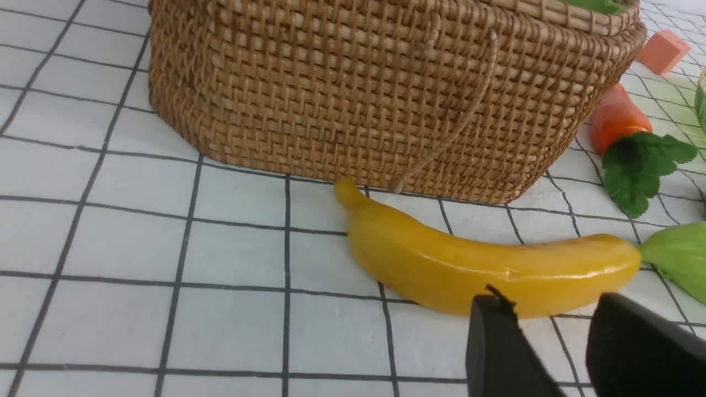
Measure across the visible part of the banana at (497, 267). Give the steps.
Real span ≈ 14.0 cm
Opposite edges: (346, 235), (610, 291)
Span in the image = sqrt((610 - 346)^2 + (291 - 235)^2) = 270 px
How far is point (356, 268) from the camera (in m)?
0.26
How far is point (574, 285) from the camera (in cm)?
24.7
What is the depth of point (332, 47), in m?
0.22
